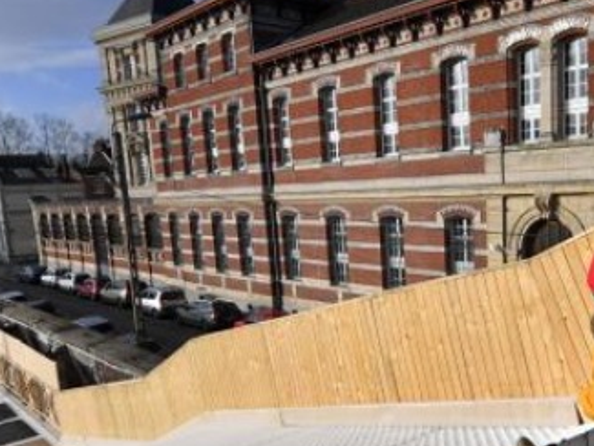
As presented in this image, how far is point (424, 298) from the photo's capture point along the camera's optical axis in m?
7.51

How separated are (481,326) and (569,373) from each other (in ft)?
3.66

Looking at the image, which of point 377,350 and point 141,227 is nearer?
point 377,350

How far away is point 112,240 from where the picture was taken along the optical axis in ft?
122

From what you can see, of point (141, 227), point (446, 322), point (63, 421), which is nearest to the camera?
point (446, 322)

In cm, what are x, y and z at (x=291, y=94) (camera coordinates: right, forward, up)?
(4, 2214, 398)

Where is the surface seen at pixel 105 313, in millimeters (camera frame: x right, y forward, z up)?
(-8313, 31742, -4240)

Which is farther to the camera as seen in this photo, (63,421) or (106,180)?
(106,180)

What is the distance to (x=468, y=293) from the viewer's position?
7.05m

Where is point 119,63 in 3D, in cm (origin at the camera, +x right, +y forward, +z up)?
(-761, 3321, 701)

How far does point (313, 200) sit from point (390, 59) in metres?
5.17

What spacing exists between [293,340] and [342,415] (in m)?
1.39

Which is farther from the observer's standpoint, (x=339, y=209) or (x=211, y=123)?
(x=211, y=123)

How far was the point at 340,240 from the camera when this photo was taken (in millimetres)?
20899

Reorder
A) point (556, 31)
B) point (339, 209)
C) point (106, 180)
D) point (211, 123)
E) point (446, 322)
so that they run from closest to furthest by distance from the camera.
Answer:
point (446, 322), point (556, 31), point (339, 209), point (211, 123), point (106, 180)

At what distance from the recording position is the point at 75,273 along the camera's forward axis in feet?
129

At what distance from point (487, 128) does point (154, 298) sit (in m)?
16.5

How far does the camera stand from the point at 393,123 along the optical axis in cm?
1868

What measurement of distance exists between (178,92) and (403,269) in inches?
522

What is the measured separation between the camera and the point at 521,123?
15519 millimetres

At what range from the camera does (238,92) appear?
24157 mm

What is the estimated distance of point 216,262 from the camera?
27.0 meters

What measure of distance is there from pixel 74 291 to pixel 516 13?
28888 mm
